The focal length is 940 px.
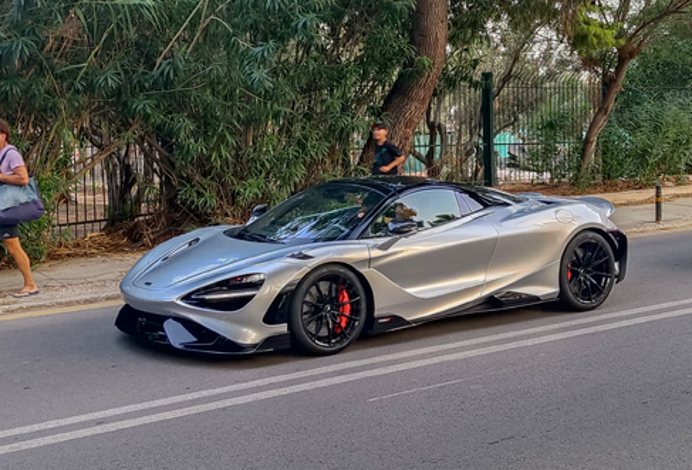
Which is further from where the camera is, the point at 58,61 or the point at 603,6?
the point at 603,6

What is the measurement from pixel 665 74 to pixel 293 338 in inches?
751

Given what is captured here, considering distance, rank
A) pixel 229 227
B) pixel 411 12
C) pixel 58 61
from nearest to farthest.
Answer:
pixel 229 227, pixel 58 61, pixel 411 12

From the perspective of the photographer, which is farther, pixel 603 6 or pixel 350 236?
pixel 603 6

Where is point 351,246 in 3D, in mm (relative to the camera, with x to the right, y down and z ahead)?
(44, 87, 7190)

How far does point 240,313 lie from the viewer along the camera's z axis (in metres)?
6.62

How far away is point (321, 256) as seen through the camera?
22.9 feet

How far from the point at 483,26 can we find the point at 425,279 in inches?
385

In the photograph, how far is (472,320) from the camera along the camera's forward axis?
8357 millimetres

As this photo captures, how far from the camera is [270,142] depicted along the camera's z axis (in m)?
13.4

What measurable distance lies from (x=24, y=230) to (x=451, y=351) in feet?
20.9

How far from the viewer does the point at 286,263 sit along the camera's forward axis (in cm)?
686

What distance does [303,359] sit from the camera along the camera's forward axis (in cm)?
697

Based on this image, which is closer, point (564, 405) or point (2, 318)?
point (564, 405)

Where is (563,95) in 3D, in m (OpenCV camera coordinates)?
(4.68, -3.00, 20.27)

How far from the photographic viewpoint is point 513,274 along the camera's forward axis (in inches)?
316

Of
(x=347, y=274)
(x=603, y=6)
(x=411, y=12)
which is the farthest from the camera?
(x=603, y=6)

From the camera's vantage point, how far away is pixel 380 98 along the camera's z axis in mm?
15355

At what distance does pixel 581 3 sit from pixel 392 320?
1060 cm

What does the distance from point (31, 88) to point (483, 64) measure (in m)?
11.5

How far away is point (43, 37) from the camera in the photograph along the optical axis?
407 inches

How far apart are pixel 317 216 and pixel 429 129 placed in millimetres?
10256

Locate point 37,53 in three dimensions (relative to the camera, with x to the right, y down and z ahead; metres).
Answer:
(-3.34, -1.97, 10.40)
